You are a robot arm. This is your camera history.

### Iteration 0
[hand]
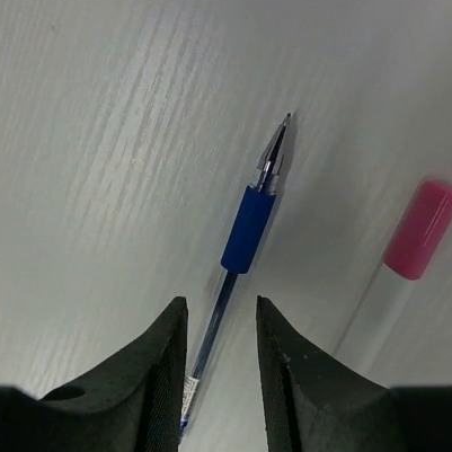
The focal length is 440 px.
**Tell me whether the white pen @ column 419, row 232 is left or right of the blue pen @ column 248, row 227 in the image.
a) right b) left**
a


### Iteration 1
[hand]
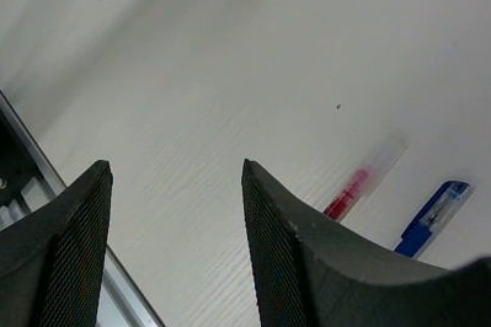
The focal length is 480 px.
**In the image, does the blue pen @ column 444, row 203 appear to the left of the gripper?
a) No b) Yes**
a

